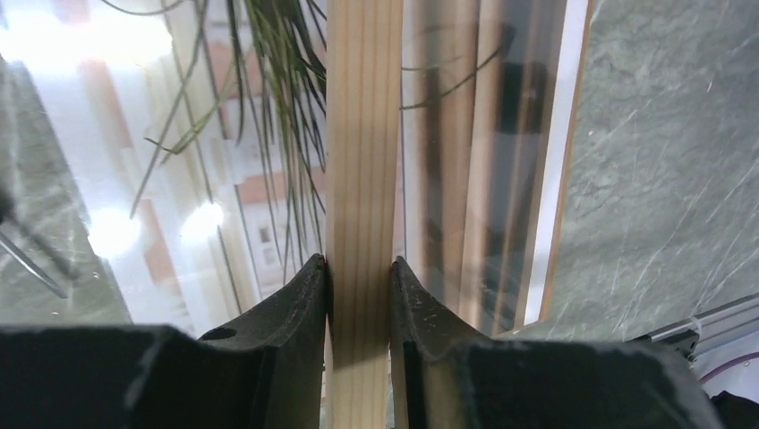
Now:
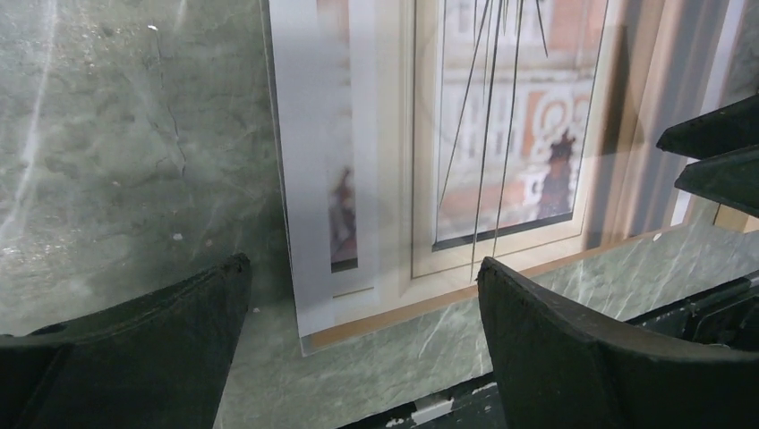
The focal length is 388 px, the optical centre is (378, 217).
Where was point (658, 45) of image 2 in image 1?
[473, 214]
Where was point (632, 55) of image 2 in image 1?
[445, 229]
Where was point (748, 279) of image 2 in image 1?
[647, 337]
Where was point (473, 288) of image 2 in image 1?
[324, 397]
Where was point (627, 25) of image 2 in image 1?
[433, 213]
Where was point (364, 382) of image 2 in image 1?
out of view
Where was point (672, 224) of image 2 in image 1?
[529, 322]
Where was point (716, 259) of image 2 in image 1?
[599, 331]
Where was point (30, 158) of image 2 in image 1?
out of view
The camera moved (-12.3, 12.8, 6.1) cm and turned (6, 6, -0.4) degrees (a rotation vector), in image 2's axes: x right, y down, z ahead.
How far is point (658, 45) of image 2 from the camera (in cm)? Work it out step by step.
In image 1: (473, 214)
Lens distortion: small
With the camera's turn undone = (473, 214) rotated by (-6, -6, 0.4) degrees = (431, 255)
Shift in x = 431 - 658 = -227 px
Pixels from centre = 431 - 378 = 53 px
Depth = (focal length * move right - pixels from centre * move ahead) / shift = (388 * (-12.3) - 53 * 6.1) / (-227) = (-4772.4 - 323.3) / (-227) = -5095.7 / (-227) = 22.4 cm
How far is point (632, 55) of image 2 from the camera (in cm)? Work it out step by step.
In image 1: (445, 229)
Lens distortion: small
With the camera's turn undone = (445, 229) rotated by (-6, -6, 0.4) degrees = (404, 270)
Shift in x = 404 - 632 = -228 px
Pixels from centre = 404 - 378 = 26 px
Depth = (focal length * move right - pixels from centre * move ahead) / shift = (388 * (-12.3) - 26 * 6.1) / (-228) = (-4772.4 - 158.6) / (-228) = -4931 / (-228) = 21.6 cm
